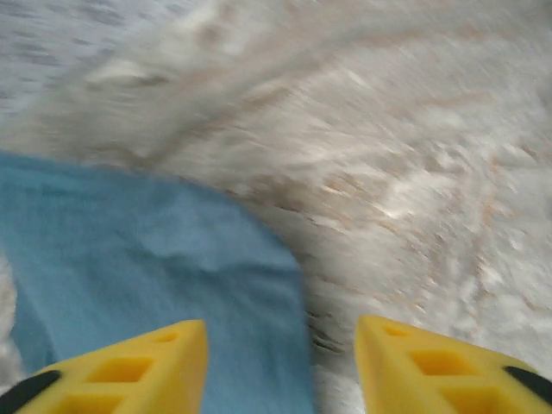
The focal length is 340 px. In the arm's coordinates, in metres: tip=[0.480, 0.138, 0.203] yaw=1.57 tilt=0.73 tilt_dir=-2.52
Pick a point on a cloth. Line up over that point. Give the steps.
Cloth: at (119, 256)
Going straight down, the gripper lands at: (390, 282)
Offset right in the picture ≈ -0.249 m
Offset up in the picture ≈ 0.022 m
Picture right, in the arm's axes = (cos(yaw), sin(yaw)) = (cos(1.57), sin(1.57)) = (0.001, 1.000)
Picture up, in the arm's axes = (-sin(yaw), cos(yaw)) = (-1.000, 0.001)
Move = offset right × picture right + offset up × picture up = -0.249 × (0.001, 1.000) + 0.022 × (-1.000, 0.001) = (-0.022, -0.249) m
Target = tip + move = (0.480, 0.138) + (-0.022, -0.249) = (0.458, -0.111) m
Distance to move = √((-0.022)² + (-0.249)²) = 0.250 m
Lined up to begin with (within 0.02 m)? 0.250 ≥ 0.02, so no
